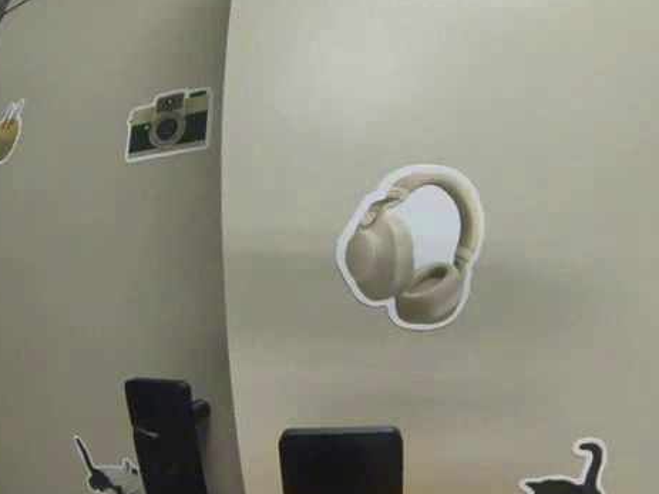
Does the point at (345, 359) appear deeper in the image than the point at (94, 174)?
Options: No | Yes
No
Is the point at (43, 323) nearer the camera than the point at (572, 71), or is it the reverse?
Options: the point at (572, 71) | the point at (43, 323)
the point at (572, 71)
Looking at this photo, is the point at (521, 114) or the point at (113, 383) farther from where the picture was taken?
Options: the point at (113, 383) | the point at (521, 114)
the point at (113, 383)
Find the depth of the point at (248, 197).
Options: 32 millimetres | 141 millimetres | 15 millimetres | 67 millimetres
141 millimetres
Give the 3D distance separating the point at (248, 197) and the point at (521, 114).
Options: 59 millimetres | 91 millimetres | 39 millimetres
91 millimetres
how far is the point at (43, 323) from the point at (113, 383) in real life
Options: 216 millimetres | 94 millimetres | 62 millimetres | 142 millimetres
62 millimetres
